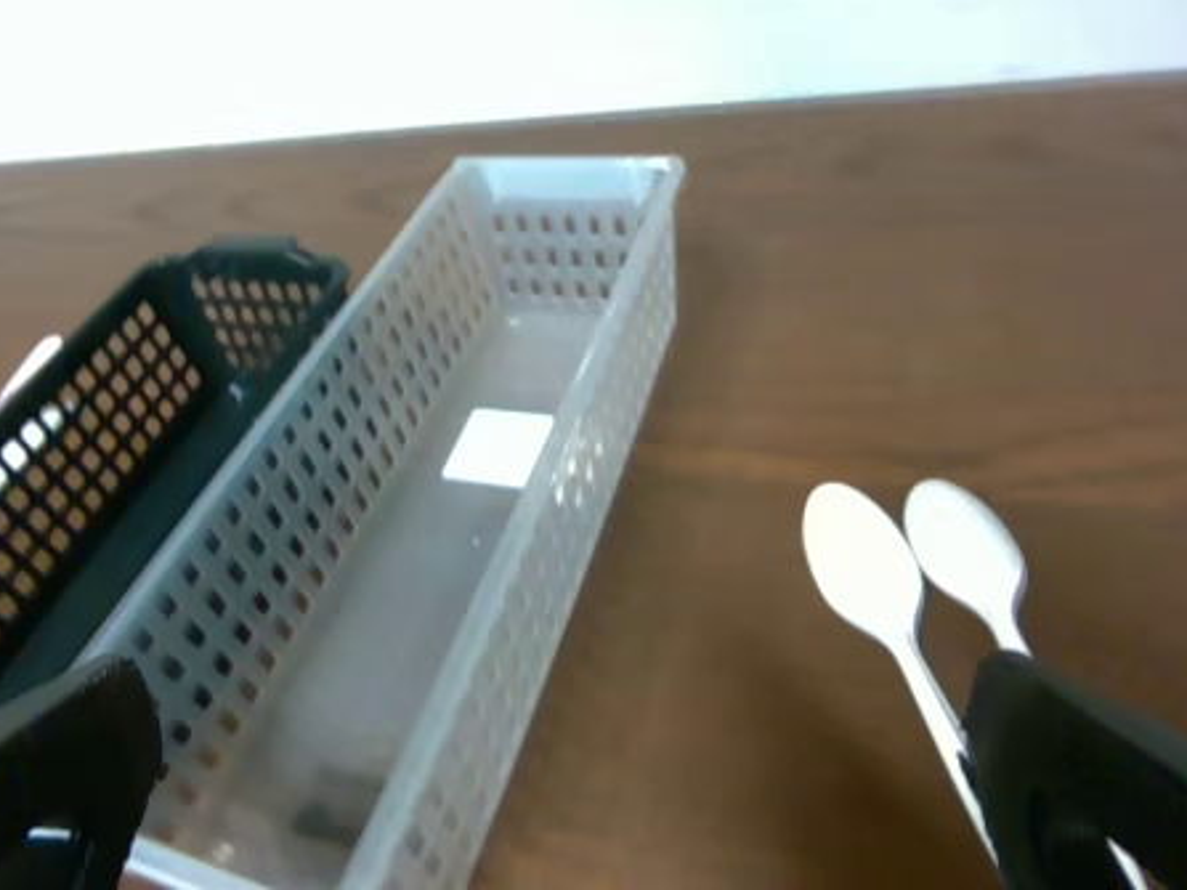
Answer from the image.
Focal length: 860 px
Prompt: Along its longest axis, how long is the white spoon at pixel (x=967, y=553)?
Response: 5.8 centimetres

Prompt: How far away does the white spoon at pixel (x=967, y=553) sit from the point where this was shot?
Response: 32.8 centimetres

